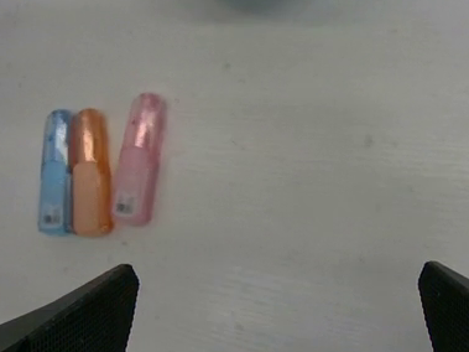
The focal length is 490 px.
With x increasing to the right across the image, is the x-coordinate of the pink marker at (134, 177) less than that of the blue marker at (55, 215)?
no

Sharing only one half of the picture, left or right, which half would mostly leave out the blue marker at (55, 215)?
right

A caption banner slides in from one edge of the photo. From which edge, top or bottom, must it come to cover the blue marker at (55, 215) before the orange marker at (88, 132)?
bottom

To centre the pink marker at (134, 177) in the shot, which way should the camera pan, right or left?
left

